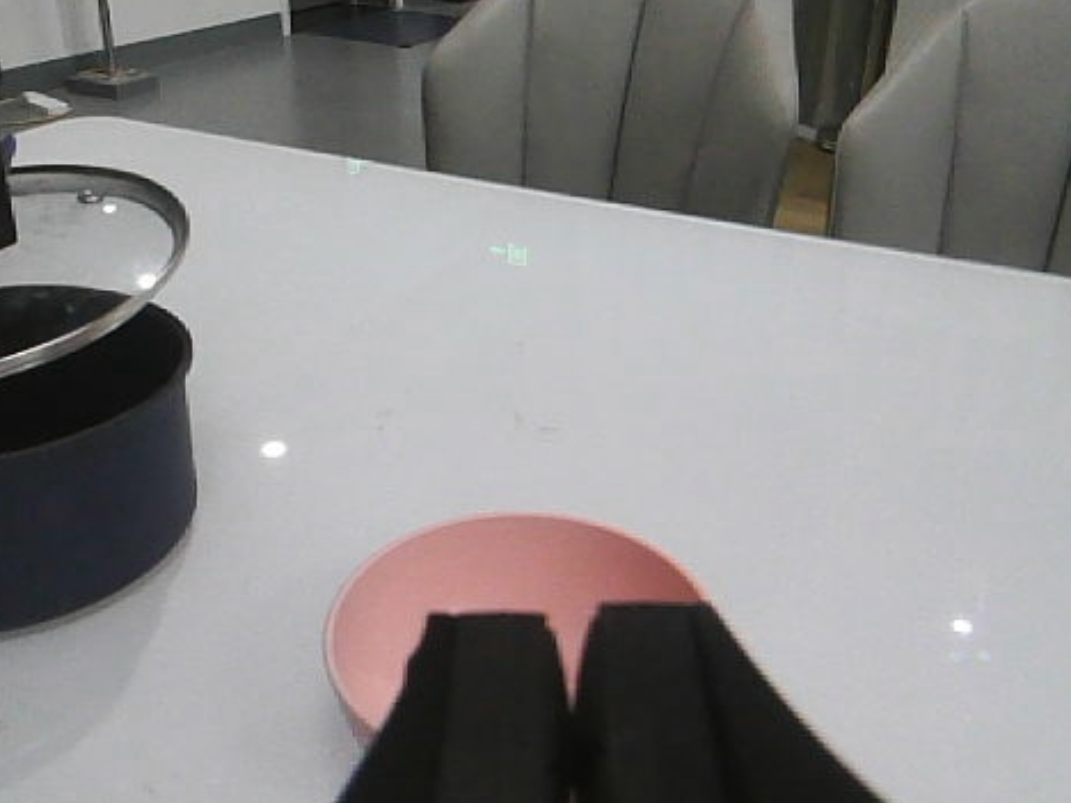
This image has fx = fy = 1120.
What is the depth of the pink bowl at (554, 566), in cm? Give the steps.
Actual size ≈ 13.0 cm
Edge pixels: (326, 653), (668, 559)
Apparent size = √((668 − 326)² + (653 − 559)²) = 355 px
Distance from the camera = focal length × actual size ÷ apparent size = 1120 × 13.0 ÷ 355 = 41.0 cm
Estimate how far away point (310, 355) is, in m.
0.689
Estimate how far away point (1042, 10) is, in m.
1.228
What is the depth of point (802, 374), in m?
0.692
